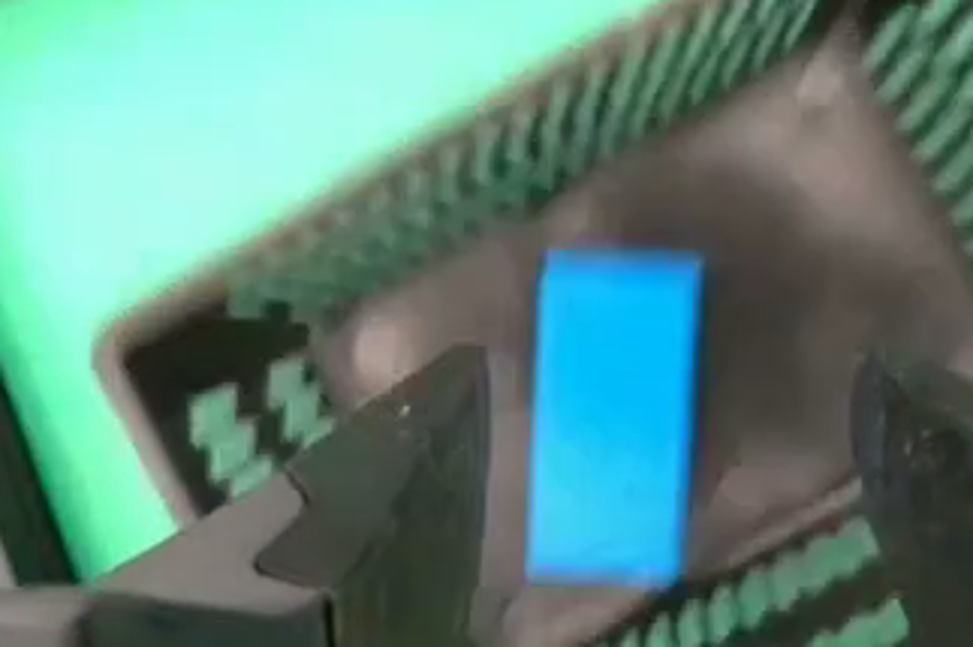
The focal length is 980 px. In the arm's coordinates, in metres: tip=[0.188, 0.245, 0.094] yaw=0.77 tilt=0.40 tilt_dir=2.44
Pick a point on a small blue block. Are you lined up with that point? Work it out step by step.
Small blue block: pixel (616, 293)
Where the gripper would land: (654, 347)
Offset right in the picture ~ -0.007 m
Offset up in the picture ~ 0.010 m
Picture right, in the arm's axes = (cos(yaw), sin(yaw)) = (cos(0.77), sin(0.77)) = (0.718, 0.696)
Picture up, in the arm's axes = (-sin(yaw), cos(yaw)) = (-0.696, 0.718)
Move = offset right * picture right + offset up * picture up = -0.007 * (0.718, 0.696) + 0.010 * (-0.696, 0.718) = (-0.012, 0.002) m
Goal = tip + move = (0.188, 0.245) + (-0.012, 0.002) = (0.176, 0.247) m
Distance to move = sqrt((-0.012)**2 + 0.002**2) = 0.012 m
Lined up (within 0.02 m)? 0.012 < 0.02, so yes
